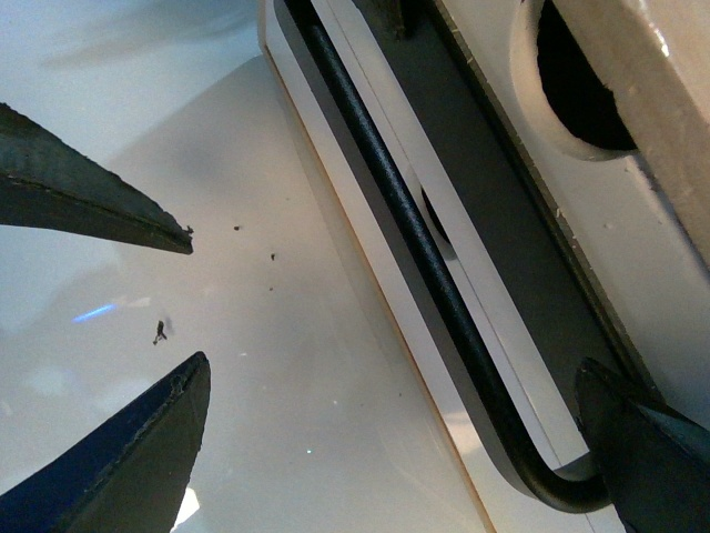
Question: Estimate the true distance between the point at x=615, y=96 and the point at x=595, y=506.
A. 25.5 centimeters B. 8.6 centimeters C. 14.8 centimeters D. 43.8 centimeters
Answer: B

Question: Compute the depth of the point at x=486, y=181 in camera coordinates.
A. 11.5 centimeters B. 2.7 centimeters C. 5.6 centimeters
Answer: A

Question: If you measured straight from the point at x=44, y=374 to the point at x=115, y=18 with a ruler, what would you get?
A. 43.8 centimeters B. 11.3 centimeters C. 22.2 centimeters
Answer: C

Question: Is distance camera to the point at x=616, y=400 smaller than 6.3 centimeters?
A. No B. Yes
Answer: A

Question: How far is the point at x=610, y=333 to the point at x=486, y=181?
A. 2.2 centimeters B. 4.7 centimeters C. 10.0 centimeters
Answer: B

